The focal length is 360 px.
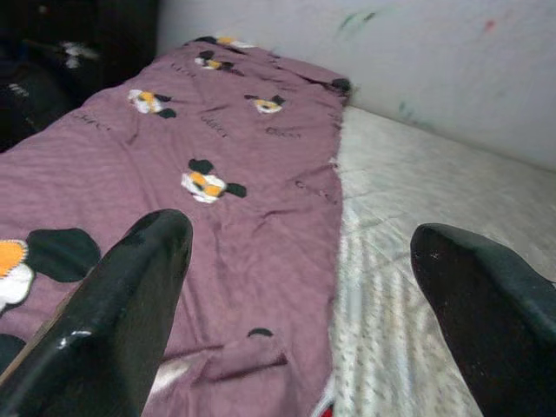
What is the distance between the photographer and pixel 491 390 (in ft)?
0.225

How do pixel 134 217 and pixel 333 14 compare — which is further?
pixel 333 14

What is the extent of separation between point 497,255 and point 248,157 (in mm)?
722

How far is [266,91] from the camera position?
3.536ft

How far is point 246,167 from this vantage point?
0.745m

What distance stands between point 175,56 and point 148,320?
1.185 metres

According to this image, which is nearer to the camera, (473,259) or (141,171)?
(473,259)

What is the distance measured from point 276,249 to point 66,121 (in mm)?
515

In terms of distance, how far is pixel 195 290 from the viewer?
46.7cm

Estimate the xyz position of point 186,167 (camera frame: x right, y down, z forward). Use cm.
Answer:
(-18.2, -7.9, 69.0)

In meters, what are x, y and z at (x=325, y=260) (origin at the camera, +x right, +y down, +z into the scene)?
(0.072, 0.084, 0.573)

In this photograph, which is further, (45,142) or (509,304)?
(45,142)

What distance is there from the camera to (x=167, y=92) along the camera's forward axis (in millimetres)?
910

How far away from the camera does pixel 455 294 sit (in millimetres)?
81

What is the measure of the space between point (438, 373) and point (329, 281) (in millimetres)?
192

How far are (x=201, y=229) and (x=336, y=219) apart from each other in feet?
0.891

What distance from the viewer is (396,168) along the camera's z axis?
98.3 centimetres

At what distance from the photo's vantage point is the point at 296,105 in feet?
3.463

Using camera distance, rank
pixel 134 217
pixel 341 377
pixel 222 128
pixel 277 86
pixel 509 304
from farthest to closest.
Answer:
1. pixel 277 86
2. pixel 222 128
3. pixel 134 217
4. pixel 341 377
5. pixel 509 304

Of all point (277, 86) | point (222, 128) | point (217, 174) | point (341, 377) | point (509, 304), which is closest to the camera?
point (509, 304)

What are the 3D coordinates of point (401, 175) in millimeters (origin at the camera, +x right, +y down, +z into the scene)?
(329, -89, 961)

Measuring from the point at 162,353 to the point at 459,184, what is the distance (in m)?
1.080

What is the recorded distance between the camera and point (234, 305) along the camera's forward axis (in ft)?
1.527
